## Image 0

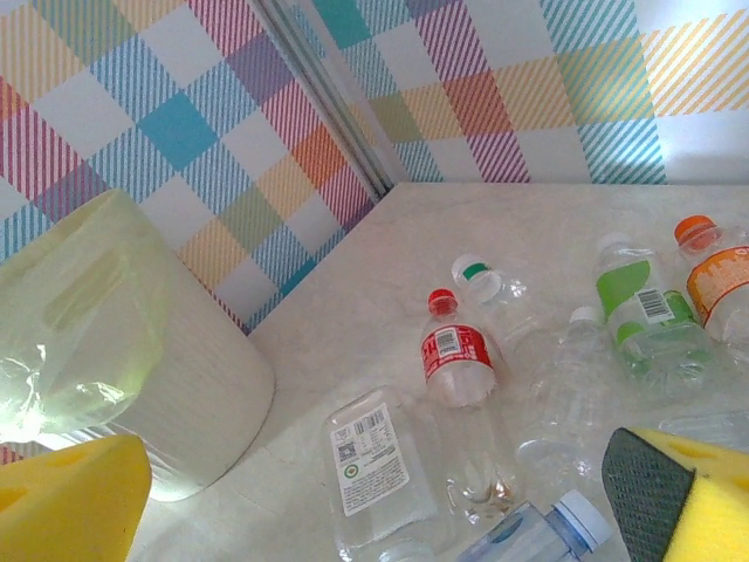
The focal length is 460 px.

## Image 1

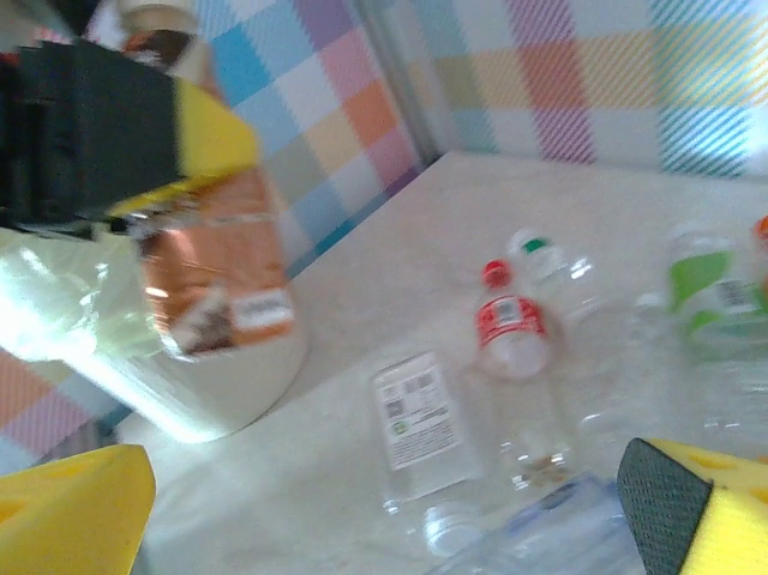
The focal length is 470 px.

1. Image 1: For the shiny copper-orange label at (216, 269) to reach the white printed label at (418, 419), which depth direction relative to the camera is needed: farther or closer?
Farther.
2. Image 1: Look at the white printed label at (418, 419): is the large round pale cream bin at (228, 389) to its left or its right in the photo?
Left.
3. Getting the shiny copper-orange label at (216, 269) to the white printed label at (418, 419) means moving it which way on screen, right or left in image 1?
Right.
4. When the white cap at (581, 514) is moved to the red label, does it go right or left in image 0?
Left.
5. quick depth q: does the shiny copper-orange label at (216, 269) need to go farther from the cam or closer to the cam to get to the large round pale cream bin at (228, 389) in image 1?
Farther.
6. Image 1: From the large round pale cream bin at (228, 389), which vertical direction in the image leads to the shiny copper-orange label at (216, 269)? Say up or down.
Up.
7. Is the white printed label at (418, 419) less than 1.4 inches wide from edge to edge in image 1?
No.
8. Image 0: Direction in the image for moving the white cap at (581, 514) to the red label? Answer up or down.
Up.
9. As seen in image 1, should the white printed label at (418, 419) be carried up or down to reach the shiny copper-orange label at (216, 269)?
Up.
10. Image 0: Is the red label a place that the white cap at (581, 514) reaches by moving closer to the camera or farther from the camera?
Farther.
